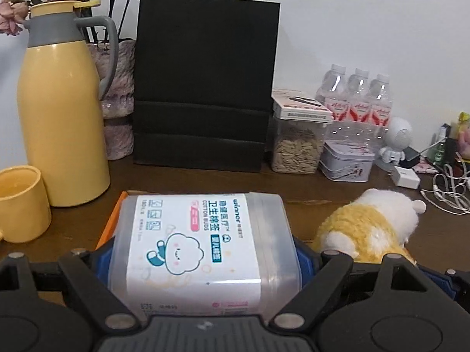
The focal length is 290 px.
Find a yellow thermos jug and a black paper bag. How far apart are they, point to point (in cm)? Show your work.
Yellow thermos jug: at (62, 122), depth ≈ 36.4 cm
Black paper bag: at (205, 84), depth ≈ 49.6 cm
Gap in the image plane ≈ 21.8 cm
Depth gap = 49.6 - 36.4 = 13.2 cm
Distance = √(gap in the image plane² + depth gap²) = √(21.8² + 13.2²) = 25.5 cm
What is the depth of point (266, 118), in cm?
51.2
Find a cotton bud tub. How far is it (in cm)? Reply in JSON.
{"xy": [201, 246], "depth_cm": 11.5}
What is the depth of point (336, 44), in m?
0.545
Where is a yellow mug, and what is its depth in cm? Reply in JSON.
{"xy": [12, 205], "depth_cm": 30.4}
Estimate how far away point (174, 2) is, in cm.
43.9
